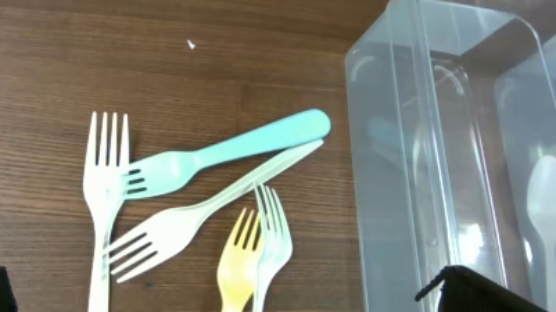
Which way would a fan aimed from the white fork at (103, 175) at the yellow fork at (237, 265) push the air, right or left as seen by the camera?
right
Suppose the image is rotated so its right edge becomes the top edge. Would the white fork at (103, 175) be below or above the yellow fork at (237, 265)?
below
To bring the white spoon at (549, 201) within the gripper's grasp, should the gripper travel toward the camera image's right side?
yes
Turn the image a quarter turn counterclockwise. Which of the white fork at (103, 175) or the yellow fork at (237, 265) would then be further right?
the yellow fork
Would the thin white utensil at (158, 239) have to move leftward in the picture to reach its centre?
no
